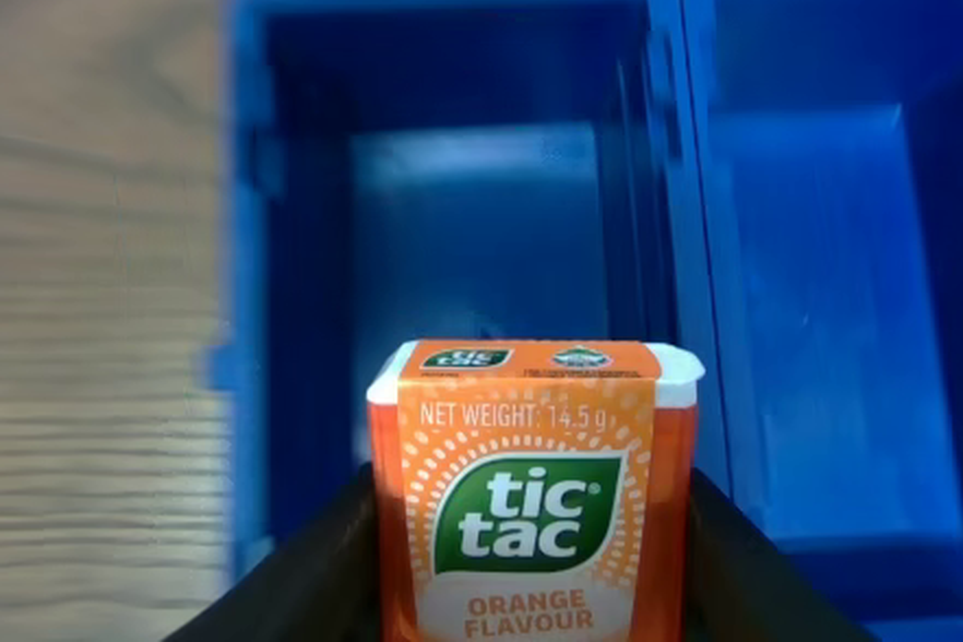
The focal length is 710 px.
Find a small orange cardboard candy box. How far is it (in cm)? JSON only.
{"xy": [529, 431], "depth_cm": 7.4}
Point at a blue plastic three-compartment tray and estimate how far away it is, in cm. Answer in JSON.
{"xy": [850, 173], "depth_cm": 22.8}
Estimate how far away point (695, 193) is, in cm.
14.5
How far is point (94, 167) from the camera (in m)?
0.234
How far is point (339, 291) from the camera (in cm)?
20.1
